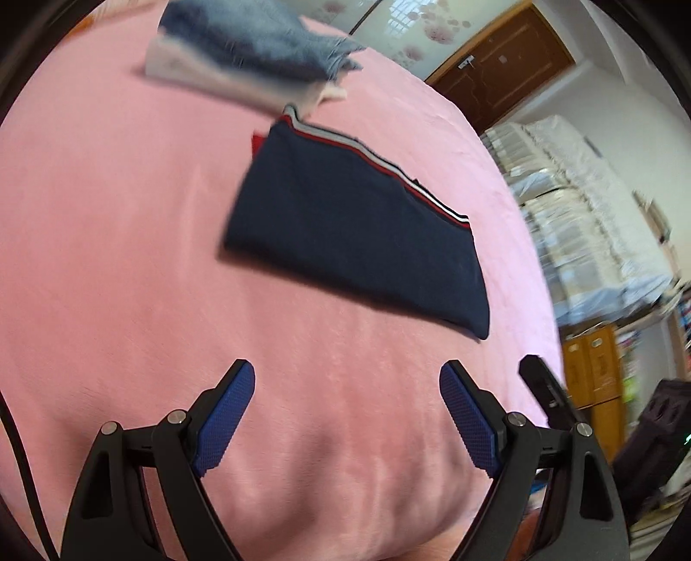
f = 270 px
Estimate the distance from the camera to the surface at column 210, row 148. (in m) Approximately 0.206 metres
Please determine how far apart the surface at column 210, row 148 and the surface at column 264, row 221 are. (in m) Approximately 0.112 metres
Check whether the distance from the camera to the surface at column 492, row 445 is below 0.03 metres. (Y/N) N
If I drew a straight line from the surface at column 359, row 395 to the surface at column 317, row 410, how long would it be in m? Approximately 0.036 metres
How far away from the viewer does the surface at column 515, row 116 sit in m? Approximately 1.933 metres
Let me know the depth of the surface at column 317, row 410. (in m) Approximately 0.164 metres
How far is the surface at column 264, row 221 from me, looking through this camera in m? Approximately 0.190 metres
